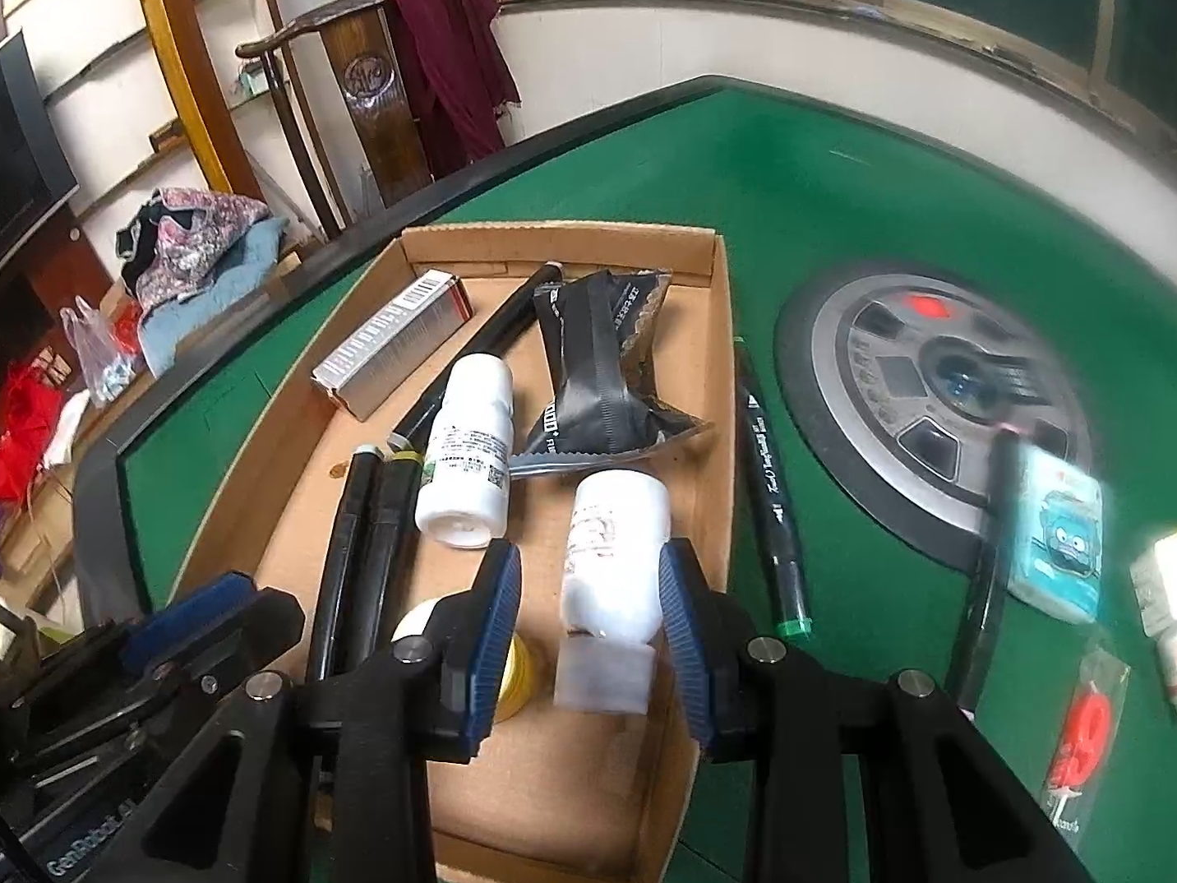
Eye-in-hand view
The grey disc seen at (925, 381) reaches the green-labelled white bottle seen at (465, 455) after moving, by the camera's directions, 215 mm to the left, 33 mm down and 45 mm back.
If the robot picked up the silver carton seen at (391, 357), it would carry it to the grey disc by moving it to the right in the frame.
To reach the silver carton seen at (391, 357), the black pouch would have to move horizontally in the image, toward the left.
